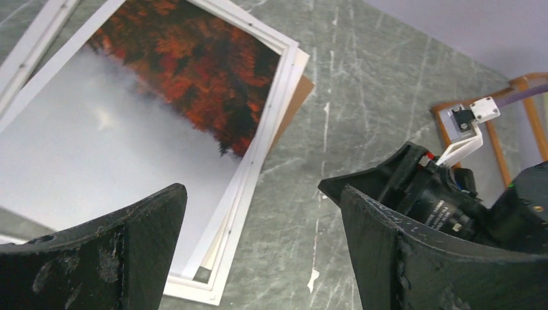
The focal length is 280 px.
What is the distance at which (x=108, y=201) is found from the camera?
34.8 cm

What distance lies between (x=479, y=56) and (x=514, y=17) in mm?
131

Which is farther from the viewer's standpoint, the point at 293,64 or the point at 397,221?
the point at 293,64

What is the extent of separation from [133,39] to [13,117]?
0.177 m

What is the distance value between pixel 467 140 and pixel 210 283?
349 millimetres

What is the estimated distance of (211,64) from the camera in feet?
1.439

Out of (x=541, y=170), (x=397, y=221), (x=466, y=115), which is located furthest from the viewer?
(x=466, y=115)

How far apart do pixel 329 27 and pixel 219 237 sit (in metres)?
0.451

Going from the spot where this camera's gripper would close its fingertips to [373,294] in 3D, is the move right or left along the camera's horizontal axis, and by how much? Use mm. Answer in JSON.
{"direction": "right", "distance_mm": 43}

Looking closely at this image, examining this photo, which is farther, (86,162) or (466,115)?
(86,162)

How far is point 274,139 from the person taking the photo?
45.9cm

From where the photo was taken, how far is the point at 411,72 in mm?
630

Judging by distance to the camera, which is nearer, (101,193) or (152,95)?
(101,193)

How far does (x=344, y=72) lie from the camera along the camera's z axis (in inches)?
21.63

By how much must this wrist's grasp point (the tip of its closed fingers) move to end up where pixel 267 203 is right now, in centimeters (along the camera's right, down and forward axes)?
(-0.3, 5.5, 28.3)

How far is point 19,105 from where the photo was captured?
333mm

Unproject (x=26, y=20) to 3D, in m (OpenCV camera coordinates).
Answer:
(-0.317, -0.174, 0.355)

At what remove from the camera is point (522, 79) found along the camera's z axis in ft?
1.634

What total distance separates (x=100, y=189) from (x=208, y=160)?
0.141 metres

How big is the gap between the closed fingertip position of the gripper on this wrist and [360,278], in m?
0.063

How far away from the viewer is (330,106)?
0.519 m

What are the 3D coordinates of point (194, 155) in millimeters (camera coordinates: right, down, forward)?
(-112, -1, 400)

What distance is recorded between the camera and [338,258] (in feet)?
1.514

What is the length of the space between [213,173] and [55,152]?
194mm

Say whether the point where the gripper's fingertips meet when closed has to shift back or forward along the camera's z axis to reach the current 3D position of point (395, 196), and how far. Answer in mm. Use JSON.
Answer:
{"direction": "forward", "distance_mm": 126}

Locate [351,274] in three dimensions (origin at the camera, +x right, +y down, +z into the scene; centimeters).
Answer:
(13.1, 19.8, 46.5)

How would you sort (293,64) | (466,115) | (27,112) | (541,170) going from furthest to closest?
(293,64), (27,112), (466,115), (541,170)
